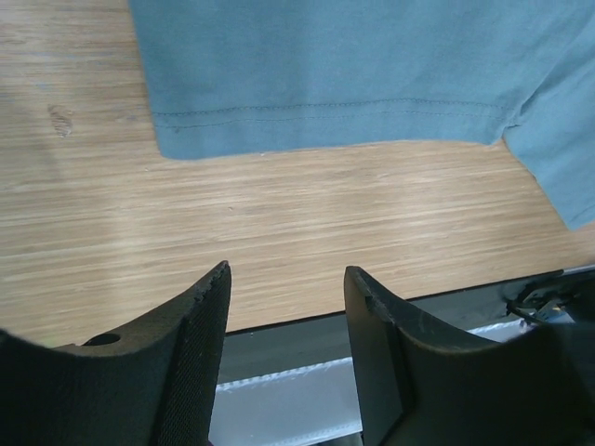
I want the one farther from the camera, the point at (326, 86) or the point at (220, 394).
the point at (220, 394)

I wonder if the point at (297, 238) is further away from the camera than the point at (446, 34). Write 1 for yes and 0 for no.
1

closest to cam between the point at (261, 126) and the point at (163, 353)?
the point at (163, 353)

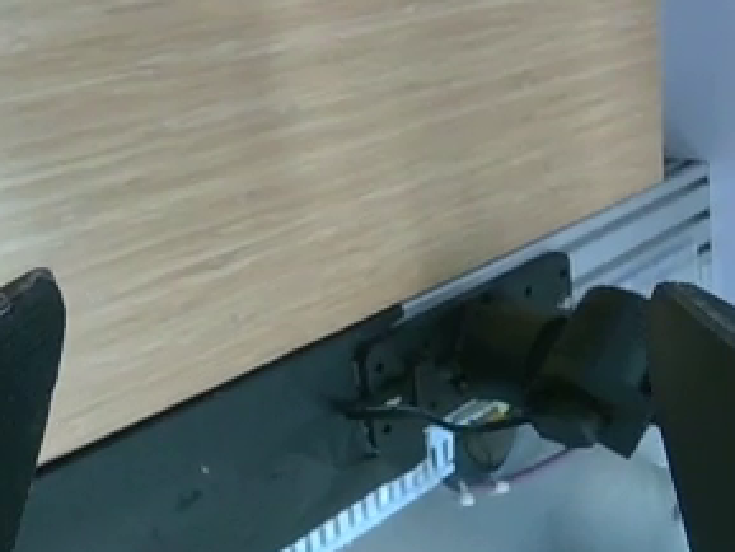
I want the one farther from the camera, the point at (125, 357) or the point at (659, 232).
the point at (659, 232)

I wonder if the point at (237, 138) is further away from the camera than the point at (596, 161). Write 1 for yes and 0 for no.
0

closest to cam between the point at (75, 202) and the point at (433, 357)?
the point at (75, 202)

